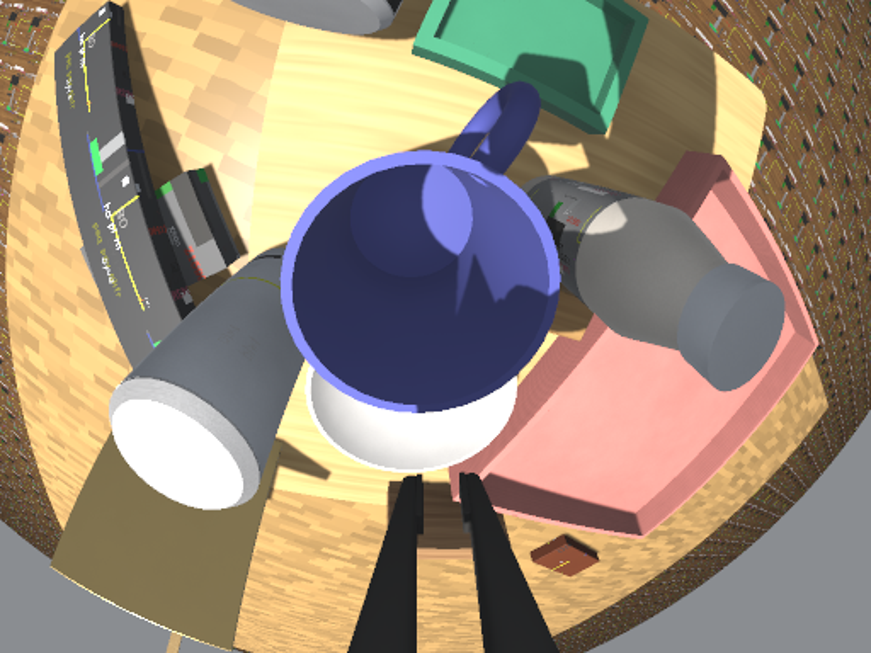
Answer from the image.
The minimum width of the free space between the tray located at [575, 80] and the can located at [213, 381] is 12.0 cm.
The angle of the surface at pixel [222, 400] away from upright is 1 deg.
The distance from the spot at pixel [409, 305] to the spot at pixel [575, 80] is 14.7 cm.
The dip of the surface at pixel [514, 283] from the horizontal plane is 90 deg.
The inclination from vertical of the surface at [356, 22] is 0 deg.
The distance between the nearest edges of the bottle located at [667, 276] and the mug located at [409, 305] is 1.7 cm.
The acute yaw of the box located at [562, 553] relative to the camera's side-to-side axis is 48 deg.
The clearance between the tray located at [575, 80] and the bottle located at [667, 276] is 3.0 cm.
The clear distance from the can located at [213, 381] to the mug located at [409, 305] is 2.1 cm.
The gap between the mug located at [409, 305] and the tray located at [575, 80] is 2.4 cm.
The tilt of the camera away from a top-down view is 27 deg.
